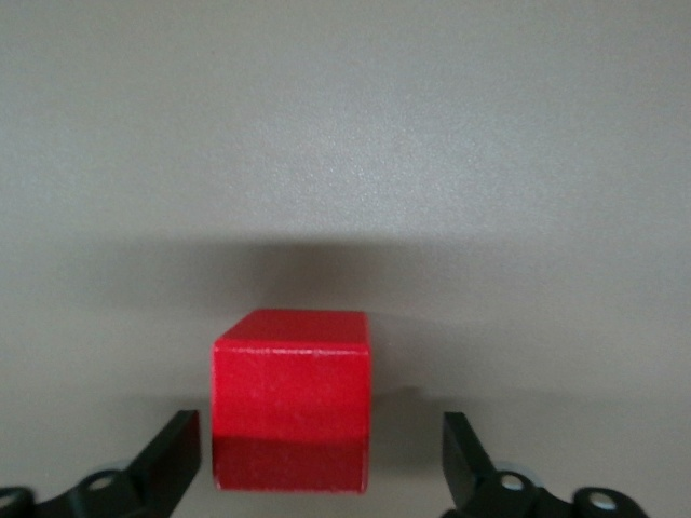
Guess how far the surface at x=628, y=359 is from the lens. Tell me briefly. Maybe 171 mm.
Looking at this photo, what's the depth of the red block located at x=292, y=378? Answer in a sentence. It's about 121 mm away.
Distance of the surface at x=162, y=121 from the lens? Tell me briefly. 162 mm or so.
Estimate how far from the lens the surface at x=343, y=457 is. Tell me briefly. Roughly 124 mm.
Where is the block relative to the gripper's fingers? Between them, nearer the left finger
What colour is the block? The block is red.
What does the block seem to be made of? It looks like painted wood or plastic with a glossy finish.
